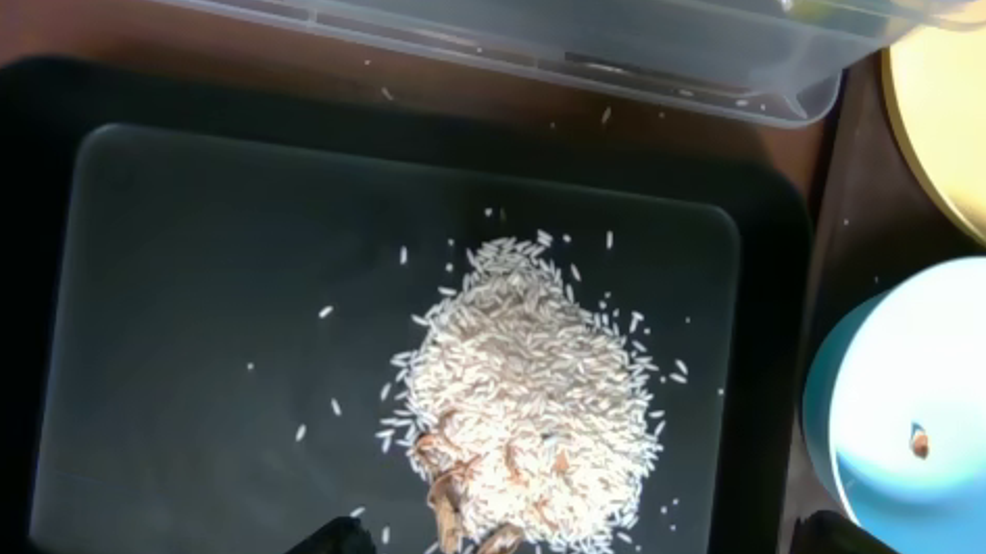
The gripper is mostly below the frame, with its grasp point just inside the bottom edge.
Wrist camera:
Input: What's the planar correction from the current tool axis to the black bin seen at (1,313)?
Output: Left: 18.5 centimeters, down: 2.3 centimeters
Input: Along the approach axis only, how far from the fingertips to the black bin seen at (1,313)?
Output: 12.1 centimeters
